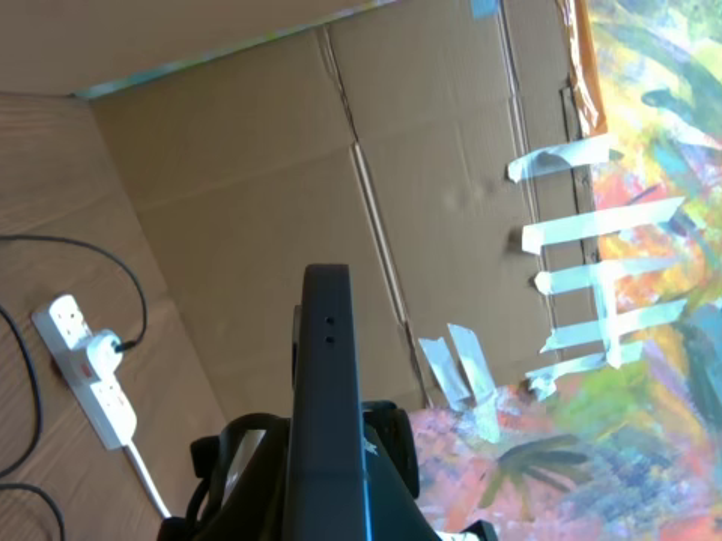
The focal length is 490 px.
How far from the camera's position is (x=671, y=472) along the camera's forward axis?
1.231 metres

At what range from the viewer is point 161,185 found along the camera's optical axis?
90.0 centimetres

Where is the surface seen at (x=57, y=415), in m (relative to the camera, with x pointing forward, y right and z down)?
(0.535, -0.347, 0.166)

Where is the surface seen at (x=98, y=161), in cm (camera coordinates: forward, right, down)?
(82.1, -45.7, -19.0)

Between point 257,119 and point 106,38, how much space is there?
0.356m

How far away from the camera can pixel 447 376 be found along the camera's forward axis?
108.2 cm

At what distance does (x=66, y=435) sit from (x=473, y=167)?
0.779 meters

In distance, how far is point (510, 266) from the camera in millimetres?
1011

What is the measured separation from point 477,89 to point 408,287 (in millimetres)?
396

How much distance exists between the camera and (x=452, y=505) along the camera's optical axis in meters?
1.207

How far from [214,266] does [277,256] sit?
0.128 metres

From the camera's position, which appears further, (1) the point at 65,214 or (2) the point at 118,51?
(1) the point at 65,214

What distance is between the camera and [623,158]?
0.959 m

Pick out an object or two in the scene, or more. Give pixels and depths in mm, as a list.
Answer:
- phone [328,374]: 85 mm
- power strip [89,368]: 549 mm
- cardboard wall [298,166]: 909 mm

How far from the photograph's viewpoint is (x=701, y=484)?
125.1 centimetres

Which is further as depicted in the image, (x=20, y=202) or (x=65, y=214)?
(x=65, y=214)

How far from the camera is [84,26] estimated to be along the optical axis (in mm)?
472

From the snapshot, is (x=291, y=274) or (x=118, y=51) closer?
(x=118, y=51)
